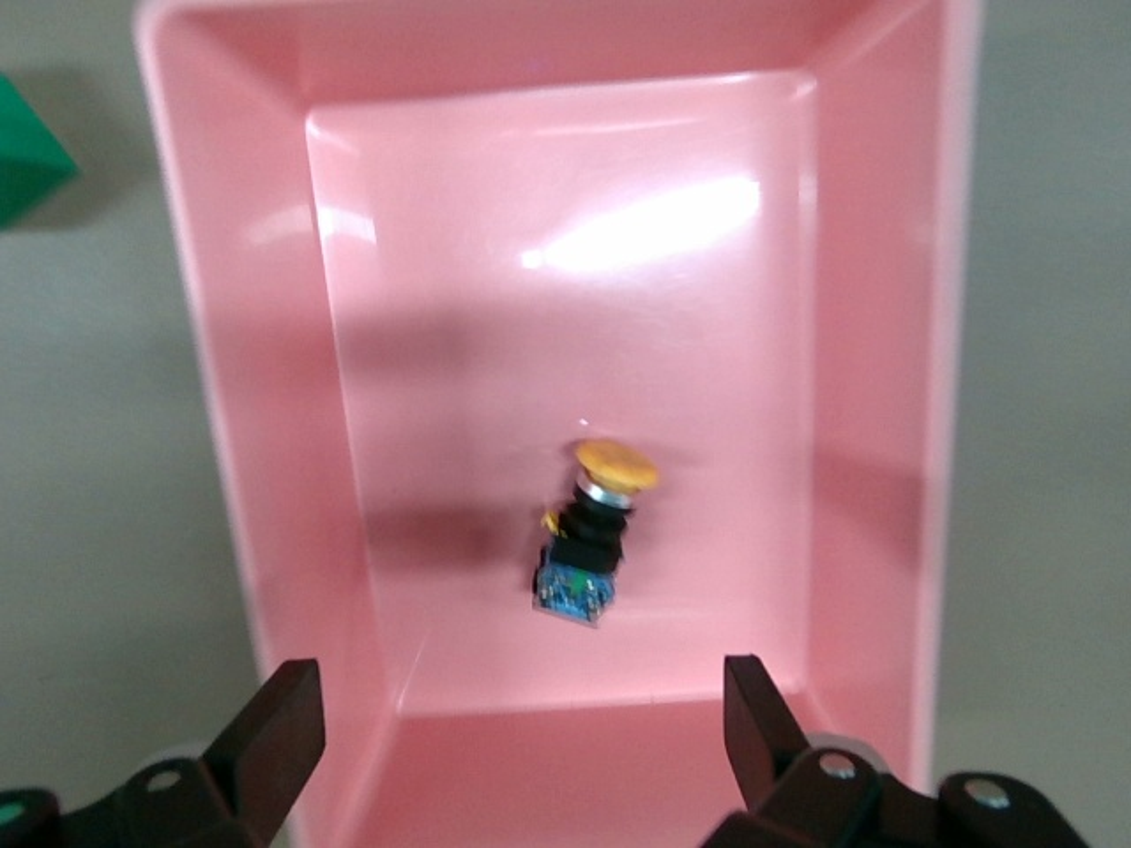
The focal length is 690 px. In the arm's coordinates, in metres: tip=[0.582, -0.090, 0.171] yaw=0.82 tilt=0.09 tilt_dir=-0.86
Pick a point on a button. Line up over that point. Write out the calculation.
Button: pixel (591, 530)
Spot straight below the gripper: (547, 477)
Offset right in the image ≈ 0.021 m
Offset up in the image ≈ -0.019 m
Image right, in the arm's axes = (cos(yaw), sin(yaw)) = (cos(0.82), sin(0.82)) = (0.682, 0.731)
Image up, in the arm's axes = (-sin(yaw), cos(yaw)) = (-0.731, 0.682)
Move = offset right * image right + offset up * image up = 0.021 * (0.682, 0.731) + (-0.019) * (-0.731, 0.682) = (0.028, 0.002) m
New position = tip + move = (0.582, -0.090) + (0.028, 0.002) = (0.610, -0.088) m
Distance to move = sqrt(0.028^2 + 0.002^2) = 0.028 m
Lined up before moving (within 0.02 m)? 0.028 >= 0.02, so no
